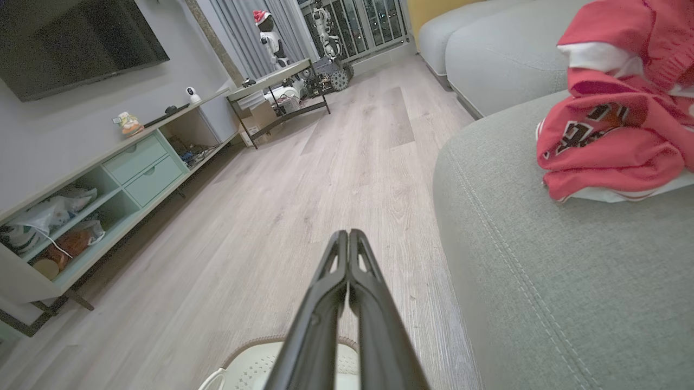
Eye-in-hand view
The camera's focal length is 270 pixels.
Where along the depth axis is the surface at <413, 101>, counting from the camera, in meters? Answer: 1.876 meters.
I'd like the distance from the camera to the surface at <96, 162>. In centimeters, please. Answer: 132.9 centimeters.
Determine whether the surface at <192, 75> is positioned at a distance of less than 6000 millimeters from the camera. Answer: Yes.
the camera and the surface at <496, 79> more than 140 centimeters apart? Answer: No.
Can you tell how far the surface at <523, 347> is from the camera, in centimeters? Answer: 22.0 centimeters.
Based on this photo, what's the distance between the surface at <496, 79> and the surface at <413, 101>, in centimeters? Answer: 109.3 centimeters.
